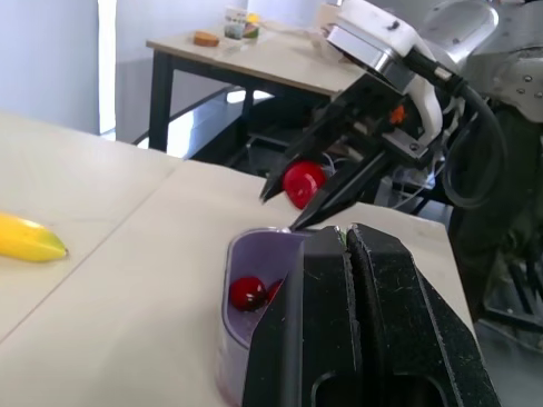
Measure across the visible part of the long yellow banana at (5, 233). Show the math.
True span ~ 3.6 cm
Opposite edges: (2, 254), (9, 215)
Span in the image = sqrt((9 - 2)**2 + (254 - 215)**2) = 40 px
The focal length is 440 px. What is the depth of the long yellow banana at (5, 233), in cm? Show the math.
Depth = focal length * true span / span in the image = 440 * 3.6 / 40 = 39.6 cm
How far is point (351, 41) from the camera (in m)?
0.219
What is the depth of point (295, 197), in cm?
27.6
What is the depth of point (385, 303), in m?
0.065
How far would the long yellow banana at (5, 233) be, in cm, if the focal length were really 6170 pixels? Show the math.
Depth = focal length * true span / span in the image = 6170 * 3.6 / 40 = 555.3 cm
